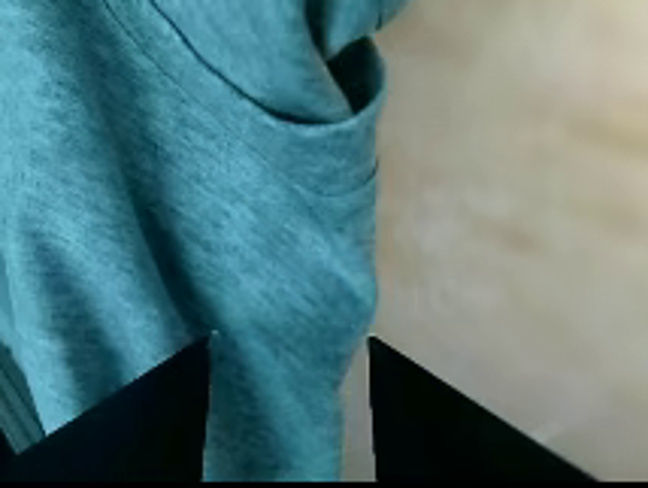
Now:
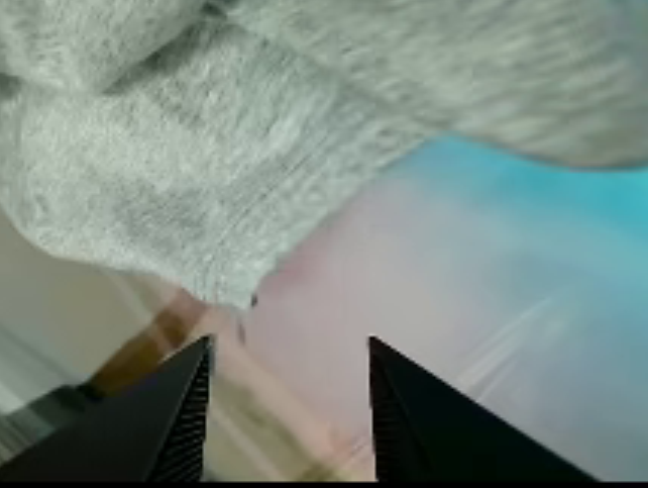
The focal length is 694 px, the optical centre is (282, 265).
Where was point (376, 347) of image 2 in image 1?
on the gripper
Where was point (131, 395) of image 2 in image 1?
on the gripper
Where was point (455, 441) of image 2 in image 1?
on the gripper
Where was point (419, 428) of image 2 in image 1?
on the gripper
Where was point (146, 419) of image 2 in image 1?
on the gripper
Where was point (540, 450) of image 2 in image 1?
on the gripper
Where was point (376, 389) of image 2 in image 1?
on the gripper
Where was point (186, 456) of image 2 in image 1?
on the gripper
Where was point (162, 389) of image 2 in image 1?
on the gripper
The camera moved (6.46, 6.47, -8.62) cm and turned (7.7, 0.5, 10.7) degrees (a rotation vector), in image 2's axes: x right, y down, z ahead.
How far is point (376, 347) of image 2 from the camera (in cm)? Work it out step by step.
Match in image 1: it moves with the camera, so can't triangulate
Estimated depth ≈ 19.0 cm
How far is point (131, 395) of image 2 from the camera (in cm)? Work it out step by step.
Match in image 1: it moves with the camera, so can't triangulate
Estimated depth ≈ 15.6 cm
